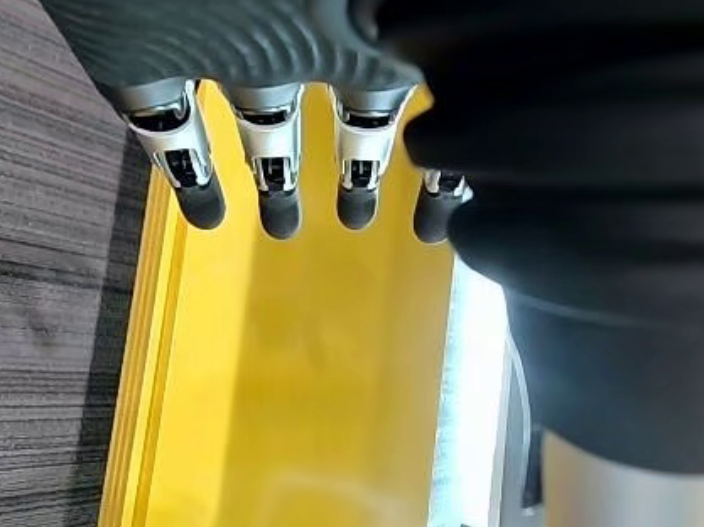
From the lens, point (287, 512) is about 51.1 cm away.
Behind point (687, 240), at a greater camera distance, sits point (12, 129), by 49.1 cm.
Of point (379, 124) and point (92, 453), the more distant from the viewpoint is point (92, 453).
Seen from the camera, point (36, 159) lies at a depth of 55.9 cm.
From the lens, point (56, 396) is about 53.9 cm away.
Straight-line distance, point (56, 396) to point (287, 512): 28.0 cm.
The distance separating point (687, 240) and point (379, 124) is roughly 10.7 cm.
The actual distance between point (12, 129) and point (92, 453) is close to 35.6 cm.
